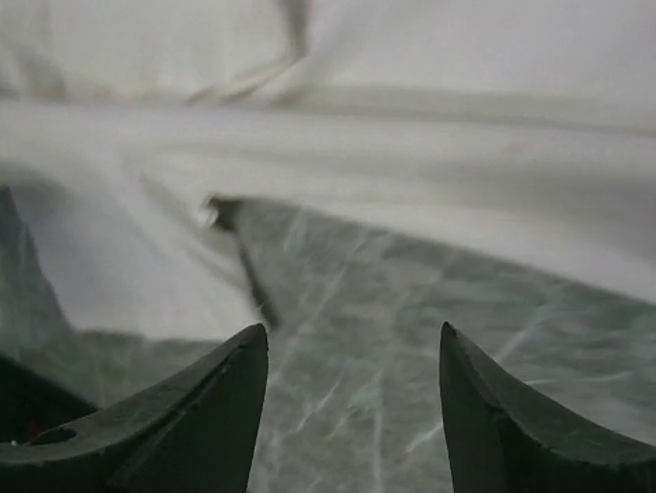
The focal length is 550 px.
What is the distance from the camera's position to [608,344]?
0.19 metres

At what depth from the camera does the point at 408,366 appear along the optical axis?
0.25m

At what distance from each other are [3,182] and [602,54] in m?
0.30

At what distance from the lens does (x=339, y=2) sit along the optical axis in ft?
0.64

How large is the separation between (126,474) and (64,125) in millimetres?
244

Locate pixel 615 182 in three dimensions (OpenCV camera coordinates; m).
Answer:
(0.093, -0.021, 0.170)

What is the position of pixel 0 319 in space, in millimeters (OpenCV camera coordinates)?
(-262, 59, 453)

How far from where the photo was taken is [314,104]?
0.21 m

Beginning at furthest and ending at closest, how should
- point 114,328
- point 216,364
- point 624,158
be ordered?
point 114,328 → point 624,158 → point 216,364

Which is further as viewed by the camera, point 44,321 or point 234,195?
point 44,321

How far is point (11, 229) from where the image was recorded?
15.12 inches

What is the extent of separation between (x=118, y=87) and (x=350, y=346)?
0.16 meters

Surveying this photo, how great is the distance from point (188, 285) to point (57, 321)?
0.521 feet

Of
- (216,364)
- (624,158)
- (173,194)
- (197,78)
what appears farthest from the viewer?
(173,194)

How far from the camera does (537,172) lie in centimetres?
18.1

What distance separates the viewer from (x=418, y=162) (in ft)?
0.66

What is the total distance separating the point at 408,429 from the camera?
264 millimetres

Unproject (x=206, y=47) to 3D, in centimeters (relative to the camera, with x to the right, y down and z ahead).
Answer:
(-4.8, -7.9, 22.4)

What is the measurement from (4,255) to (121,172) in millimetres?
191

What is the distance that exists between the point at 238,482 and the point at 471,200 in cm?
12.8

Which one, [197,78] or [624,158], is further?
[197,78]

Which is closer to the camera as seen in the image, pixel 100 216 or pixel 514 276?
pixel 514 276

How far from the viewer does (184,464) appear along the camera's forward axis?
0.09 meters
